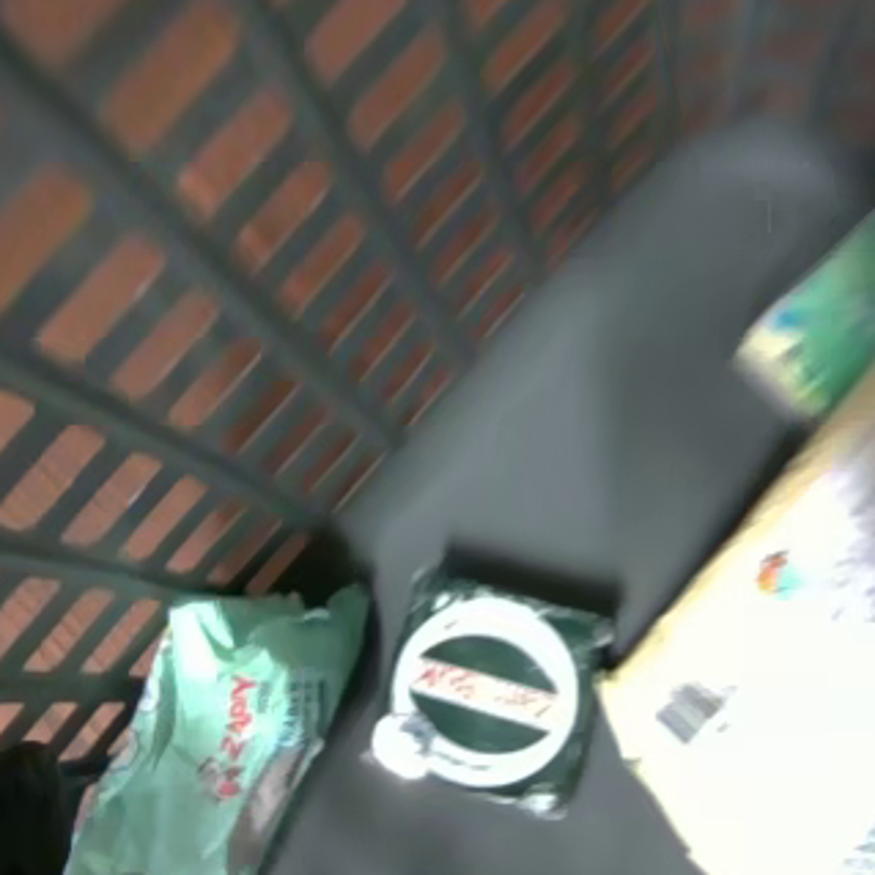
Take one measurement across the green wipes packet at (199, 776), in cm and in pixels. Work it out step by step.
True size ≈ 5.0 cm
Endpoints: (125, 743), (280, 814)
Apparent size = √((280 − 125)² + (814 − 743)²) = 170 px
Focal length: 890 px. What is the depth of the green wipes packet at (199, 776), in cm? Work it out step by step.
Distance from the camera = focal length × true size ÷ apparent size = 890 × 5.0 ÷ 170 = 26.2 cm
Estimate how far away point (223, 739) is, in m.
0.26
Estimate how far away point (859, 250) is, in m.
0.28
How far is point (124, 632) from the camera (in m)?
0.24
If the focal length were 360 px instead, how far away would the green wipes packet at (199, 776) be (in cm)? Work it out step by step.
Distance from the camera = focal length × true size ÷ apparent size = 360 × 5.0 ÷ 170 = 10.6 cm
